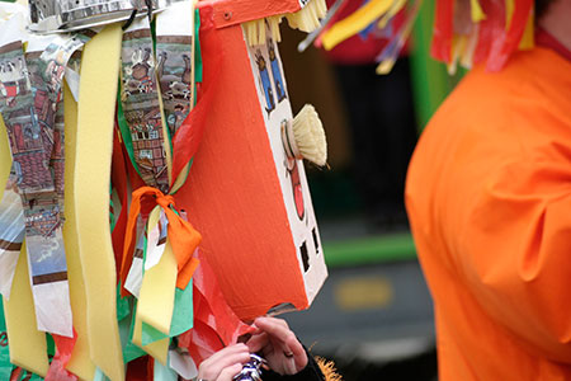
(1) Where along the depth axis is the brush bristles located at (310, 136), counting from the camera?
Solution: 200 cm
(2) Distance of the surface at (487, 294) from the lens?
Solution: 181 cm
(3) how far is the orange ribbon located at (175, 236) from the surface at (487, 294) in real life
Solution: 40 cm
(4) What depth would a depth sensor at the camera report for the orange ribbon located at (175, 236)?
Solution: 191 cm
